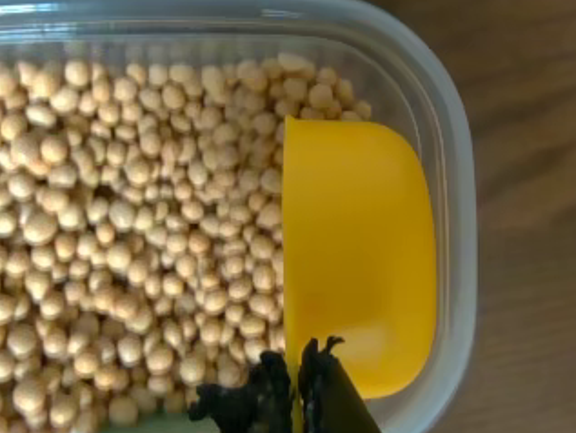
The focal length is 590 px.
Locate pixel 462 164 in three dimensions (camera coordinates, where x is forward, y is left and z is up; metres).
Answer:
(0.145, -0.043, 0.013)

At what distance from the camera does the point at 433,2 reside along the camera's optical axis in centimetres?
21.1

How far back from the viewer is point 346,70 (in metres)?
0.149

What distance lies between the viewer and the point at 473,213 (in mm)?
147

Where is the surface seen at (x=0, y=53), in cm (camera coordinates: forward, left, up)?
(13.5, 6.7, 3.8)

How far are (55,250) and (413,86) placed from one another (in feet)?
0.323

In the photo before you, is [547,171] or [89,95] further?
[547,171]

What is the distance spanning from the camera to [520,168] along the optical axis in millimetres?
225

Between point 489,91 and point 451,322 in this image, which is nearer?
point 451,322

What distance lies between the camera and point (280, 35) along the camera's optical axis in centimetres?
14.0

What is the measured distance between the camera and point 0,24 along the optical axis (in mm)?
125

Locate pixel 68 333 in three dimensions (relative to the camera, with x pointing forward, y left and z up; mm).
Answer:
(152, 57, -30)

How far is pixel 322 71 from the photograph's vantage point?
15.3 centimetres

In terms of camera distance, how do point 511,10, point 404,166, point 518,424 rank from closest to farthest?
point 404,166 → point 511,10 → point 518,424

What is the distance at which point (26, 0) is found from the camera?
0.405 ft

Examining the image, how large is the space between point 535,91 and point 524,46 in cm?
1.7

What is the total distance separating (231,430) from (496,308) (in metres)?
0.178

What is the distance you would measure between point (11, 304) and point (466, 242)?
0.371 ft

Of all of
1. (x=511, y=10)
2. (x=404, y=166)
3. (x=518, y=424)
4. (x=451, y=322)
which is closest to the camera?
(x=404, y=166)

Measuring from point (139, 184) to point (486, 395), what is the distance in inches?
6.30

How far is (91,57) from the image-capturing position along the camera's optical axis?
0.143 metres

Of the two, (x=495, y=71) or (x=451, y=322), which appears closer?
(x=451, y=322)

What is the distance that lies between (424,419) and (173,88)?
4.18 inches
